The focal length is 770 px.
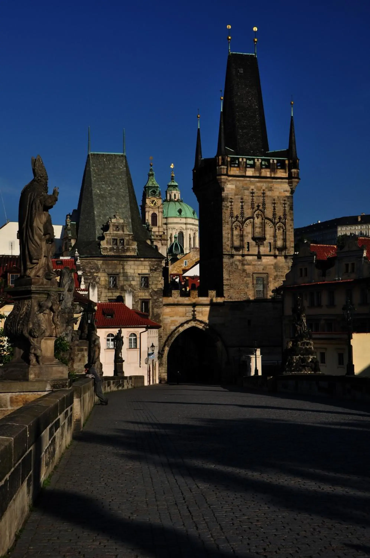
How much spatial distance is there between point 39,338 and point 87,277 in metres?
52.4

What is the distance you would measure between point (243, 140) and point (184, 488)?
63.4 m

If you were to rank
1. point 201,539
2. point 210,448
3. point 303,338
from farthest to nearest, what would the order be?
point 303,338, point 210,448, point 201,539

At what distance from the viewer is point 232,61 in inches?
2813

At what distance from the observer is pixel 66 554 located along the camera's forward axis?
17.1 ft

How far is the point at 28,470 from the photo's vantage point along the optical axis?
6.28 metres

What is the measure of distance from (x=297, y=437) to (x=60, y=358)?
10.2m

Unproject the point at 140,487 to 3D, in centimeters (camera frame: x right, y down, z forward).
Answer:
(-44, 205, 757)

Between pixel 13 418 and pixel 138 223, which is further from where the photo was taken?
pixel 138 223

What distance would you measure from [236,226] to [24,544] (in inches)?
2404

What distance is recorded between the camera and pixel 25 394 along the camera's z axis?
31.9 ft

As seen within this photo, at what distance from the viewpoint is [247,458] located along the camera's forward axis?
30.0ft

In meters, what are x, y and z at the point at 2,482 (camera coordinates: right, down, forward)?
(-1.17, 1.30, 4.92)

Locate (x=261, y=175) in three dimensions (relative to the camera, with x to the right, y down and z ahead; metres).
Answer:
(6.70, -9.02, 67.19)

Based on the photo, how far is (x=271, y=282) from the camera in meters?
65.6

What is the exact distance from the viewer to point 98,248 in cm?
6366

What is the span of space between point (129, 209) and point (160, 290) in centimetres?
835

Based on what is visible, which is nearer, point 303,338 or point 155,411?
point 155,411

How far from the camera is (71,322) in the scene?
2362cm

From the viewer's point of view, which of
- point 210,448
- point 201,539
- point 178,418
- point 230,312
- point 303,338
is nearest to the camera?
point 201,539

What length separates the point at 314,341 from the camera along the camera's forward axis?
47906 millimetres

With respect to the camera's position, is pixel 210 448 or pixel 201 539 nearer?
pixel 201 539

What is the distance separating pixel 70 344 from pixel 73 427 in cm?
970
